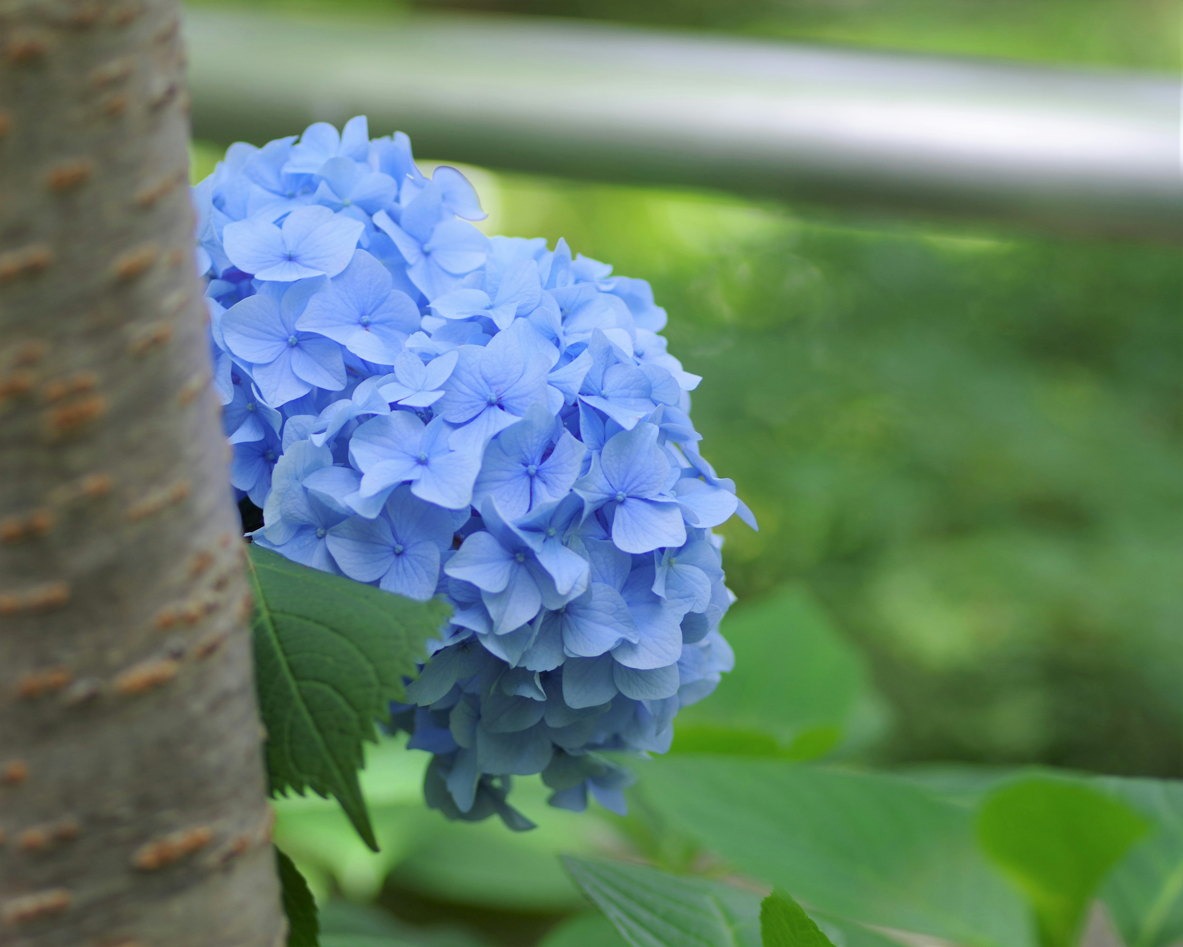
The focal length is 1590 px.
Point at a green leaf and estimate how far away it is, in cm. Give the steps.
Position in the image: (328, 671)
Opposite edges: (328, 574), (366, 842)
Size in the image = sqrt((366 - 328)**2 + (842 - 574)**2) = 271 px
Physical size ~ 6.1 cm
Depth = focal length * physical size / size in the image = 1590 * 6.1 / 271 = 35.8 cm
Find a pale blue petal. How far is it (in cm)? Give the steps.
Position in the image: (647, 526)
Opposite edges: (612, 526), (684, 525)
Size in the image = sqrt((684 - 612)**2 + (526 - 525)**2) = 72 px
Physical size ~ 1.7 cm
Depth = focal length * physical size / size in the image = 1590 * 1.7 / 72 = 37.5 cm
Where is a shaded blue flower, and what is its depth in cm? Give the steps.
Position in the image: (294, 244)
Opposite edges: (226, 250), (360, 236)
Size in the image = sqrt((360 - 226)**2 + (250 - 236)**2) = 135 px
Physical size ~ 3.3 cm
Depth = focal length * physical size / size in the image = 1590 * 3.3 / 135 = 38.9 cm
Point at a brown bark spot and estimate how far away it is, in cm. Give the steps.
Position in the image: (170, 849)
Opposite edges: (132, 864), (212, 831)
Size in the image = sqrt((212 - 132)**2 + (864 - 831)**2) = 87 px
Physical size ~ 1.7 cm
Depth = focal length * physical size / size in the image = 1590 * 1.7 / 87 = 31.1 cm
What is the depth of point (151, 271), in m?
0.30
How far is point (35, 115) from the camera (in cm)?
28.6
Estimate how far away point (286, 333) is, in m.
0.39
